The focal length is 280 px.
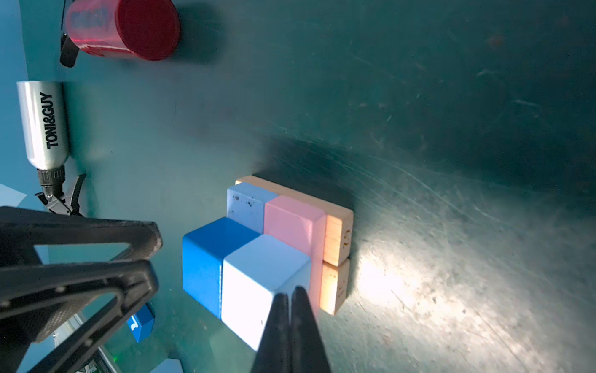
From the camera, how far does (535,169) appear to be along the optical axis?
0.355ft

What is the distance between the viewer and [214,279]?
0.14m

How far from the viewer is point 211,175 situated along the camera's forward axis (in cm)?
21.7

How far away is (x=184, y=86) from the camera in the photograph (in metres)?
0.21

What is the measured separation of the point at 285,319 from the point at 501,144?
98mm

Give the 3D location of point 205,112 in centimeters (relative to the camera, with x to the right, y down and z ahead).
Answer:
(-7.0, -5.3, 20.5)

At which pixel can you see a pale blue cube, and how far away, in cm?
[260, 274], 12.4 cm

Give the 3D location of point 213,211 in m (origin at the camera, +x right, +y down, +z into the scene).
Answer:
(-0.067, 0.017, 0.225)

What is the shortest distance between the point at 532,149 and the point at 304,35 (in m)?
0.11

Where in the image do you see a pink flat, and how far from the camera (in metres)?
[291, 219], 0.142 metres

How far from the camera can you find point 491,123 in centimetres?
11.1

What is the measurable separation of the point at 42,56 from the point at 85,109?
0.18 meters

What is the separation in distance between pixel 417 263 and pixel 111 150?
32.6 centimetres

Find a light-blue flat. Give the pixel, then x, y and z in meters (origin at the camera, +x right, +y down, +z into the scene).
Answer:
[245, 200], at (-0.029, 0.006, 0.157)

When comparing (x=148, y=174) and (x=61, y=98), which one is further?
(x=61, y=98)

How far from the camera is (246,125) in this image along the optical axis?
7.22 inches

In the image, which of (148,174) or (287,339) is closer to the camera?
(287,339)

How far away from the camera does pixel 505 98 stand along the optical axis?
10.7 centimetres

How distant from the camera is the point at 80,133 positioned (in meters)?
0.36

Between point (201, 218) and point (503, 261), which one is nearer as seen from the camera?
point (503, 261)
